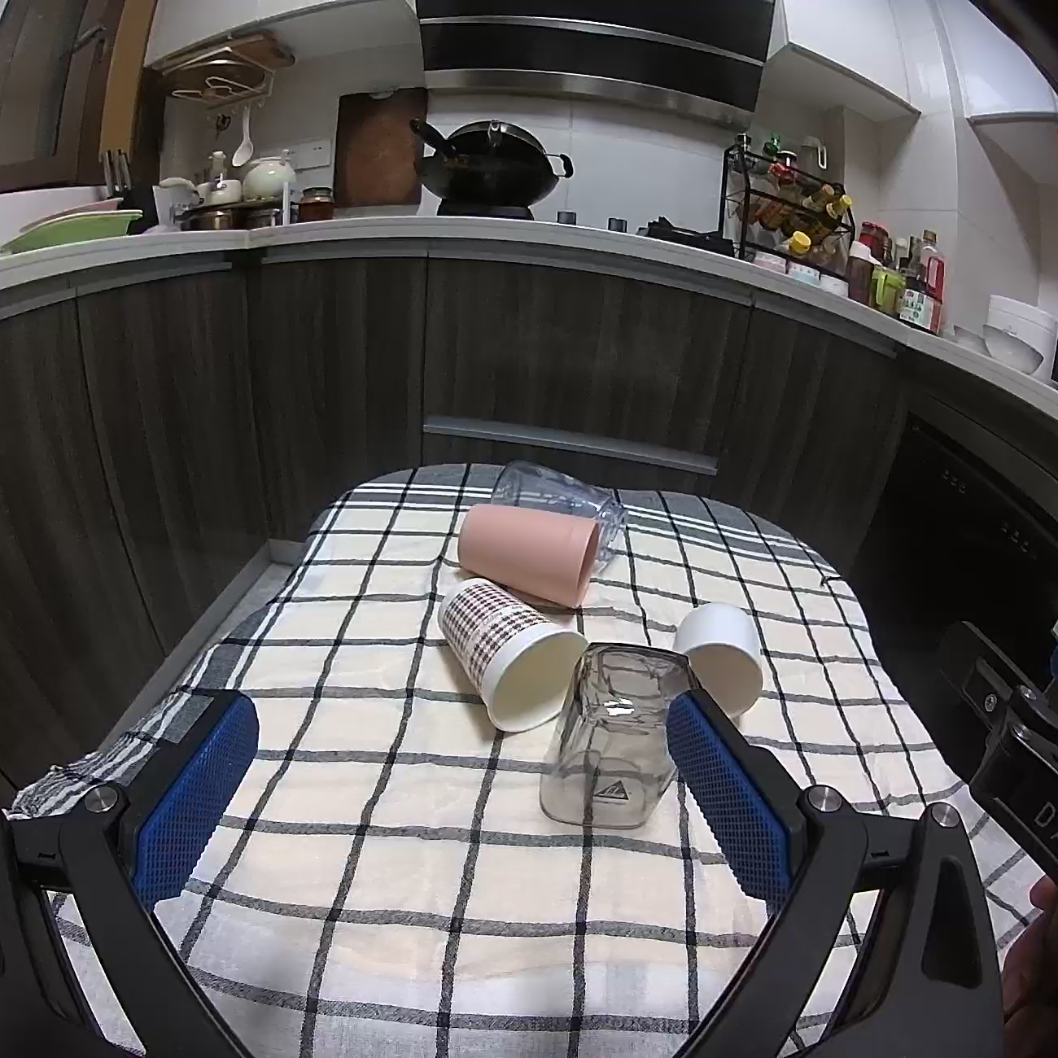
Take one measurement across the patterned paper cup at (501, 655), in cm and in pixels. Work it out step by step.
True span ≈ 6.0 cm
Edge pixels: (479, 693), (530, 607)
Span in the image = √((530 − 479)² + (693 − 607)²) = 100 px
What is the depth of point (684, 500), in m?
0.590
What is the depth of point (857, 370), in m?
0.701
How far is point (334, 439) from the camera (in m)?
1.003
